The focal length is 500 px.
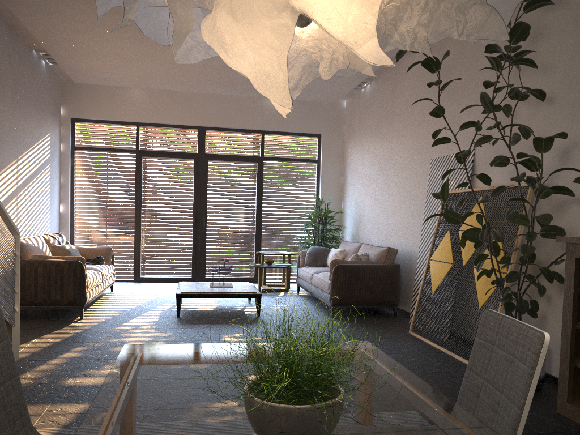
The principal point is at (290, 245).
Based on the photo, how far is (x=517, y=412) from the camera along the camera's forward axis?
1.45 metres

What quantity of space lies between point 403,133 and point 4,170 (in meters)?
5.20

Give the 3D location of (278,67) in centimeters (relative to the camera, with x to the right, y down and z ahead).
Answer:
(-2, -35, 99)

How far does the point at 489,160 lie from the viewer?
4907 mm

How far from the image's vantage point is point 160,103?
29.6 ft

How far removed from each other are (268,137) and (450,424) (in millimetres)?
8741

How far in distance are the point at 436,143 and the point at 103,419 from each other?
3649 millimetres

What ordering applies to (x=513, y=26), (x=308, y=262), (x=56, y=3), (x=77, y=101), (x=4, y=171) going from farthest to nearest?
(x=77, y=101) > (x=308, y=262) > (x=4, y=171) > (x=56, y=3) > (x=513, y=26)

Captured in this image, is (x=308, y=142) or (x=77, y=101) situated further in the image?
(x=308, y=142)

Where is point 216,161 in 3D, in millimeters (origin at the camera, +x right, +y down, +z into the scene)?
(-1382, -1582, 9449)

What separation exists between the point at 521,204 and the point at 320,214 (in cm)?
480

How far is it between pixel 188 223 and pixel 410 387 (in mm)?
8231

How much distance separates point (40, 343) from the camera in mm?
4682

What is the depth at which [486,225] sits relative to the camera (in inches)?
158

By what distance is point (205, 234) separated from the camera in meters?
9.41

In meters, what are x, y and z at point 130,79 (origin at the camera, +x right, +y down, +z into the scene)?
(-2.57, -2.68, 8.09)

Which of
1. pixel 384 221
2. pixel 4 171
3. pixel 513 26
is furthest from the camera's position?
pixel 384 221

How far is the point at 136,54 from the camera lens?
6836mm

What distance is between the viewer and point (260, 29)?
971 mm

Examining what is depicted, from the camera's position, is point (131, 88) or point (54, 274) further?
point (131, 88)

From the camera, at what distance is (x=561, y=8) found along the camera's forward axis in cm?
398

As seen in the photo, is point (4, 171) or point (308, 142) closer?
point (4, 171)

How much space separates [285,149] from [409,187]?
358cm
